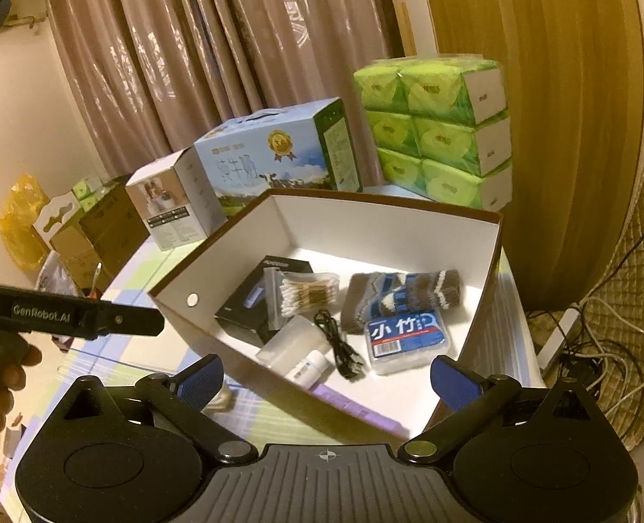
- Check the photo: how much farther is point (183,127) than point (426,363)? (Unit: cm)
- Approximately 110.5 centimetres.
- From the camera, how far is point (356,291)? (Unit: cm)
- Approximately 39.4 centimetres.
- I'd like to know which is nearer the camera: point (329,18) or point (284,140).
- Point (284,140).
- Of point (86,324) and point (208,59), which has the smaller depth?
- Point (86,324).
